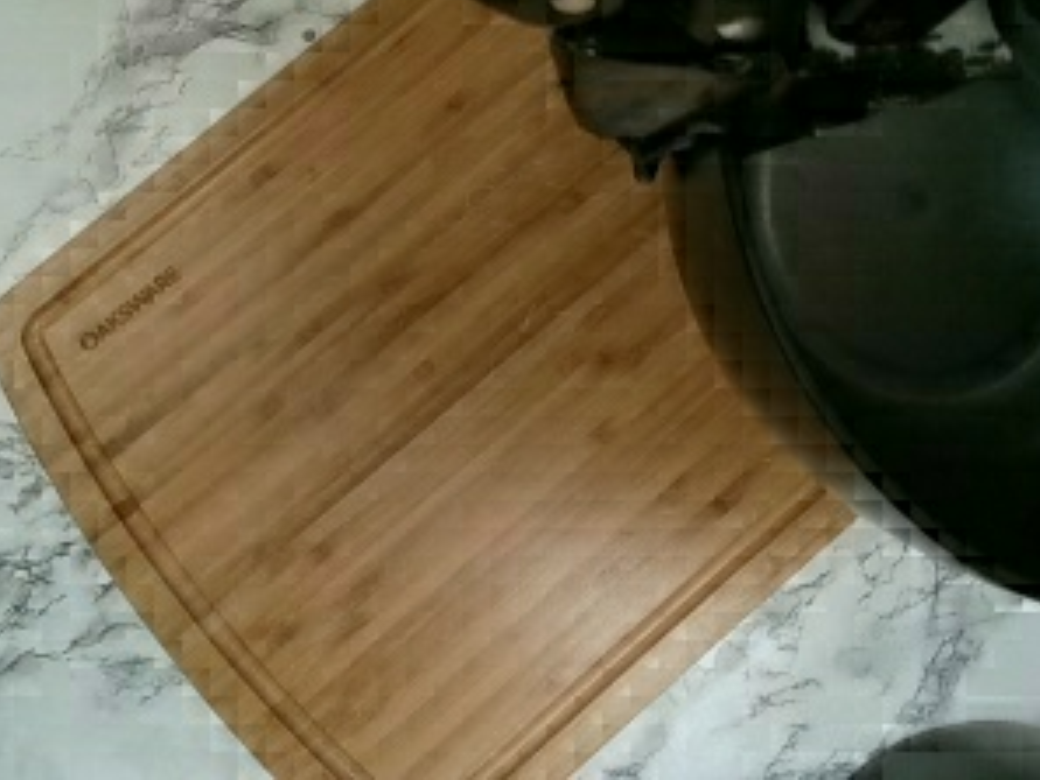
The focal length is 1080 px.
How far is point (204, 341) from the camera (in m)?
0.448
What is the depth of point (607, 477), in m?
0.427
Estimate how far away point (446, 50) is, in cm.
46.4
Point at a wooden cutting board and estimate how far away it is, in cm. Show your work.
Location: (418, 449)
Endpoints: (193, 144), (642, 704)
Size in pixels = √((642 − 193)² + (704 − 144)²) = 718 px
Real size ≈ 29.6 cm
Distance = focal length × real size / size in pixels = 1080 × 29.6 / 718 = 44.5 cm
